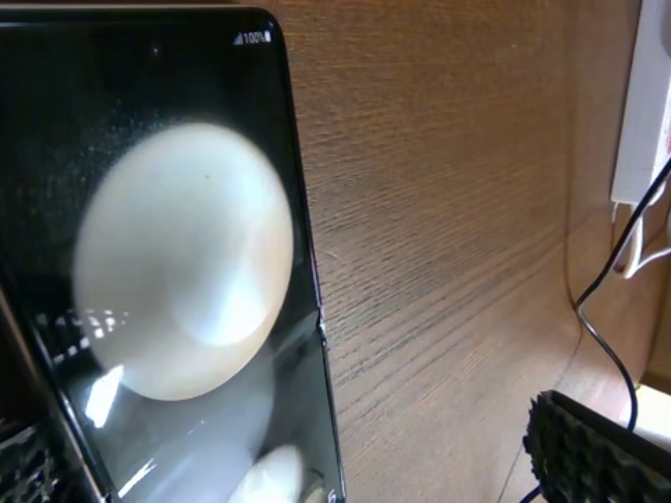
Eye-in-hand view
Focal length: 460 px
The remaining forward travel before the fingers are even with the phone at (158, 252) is 0.9 cm.
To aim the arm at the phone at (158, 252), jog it 3.2 cm left and 3.3 cm up.
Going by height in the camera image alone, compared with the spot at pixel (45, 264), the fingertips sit lower.
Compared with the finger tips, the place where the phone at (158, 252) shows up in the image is higher.
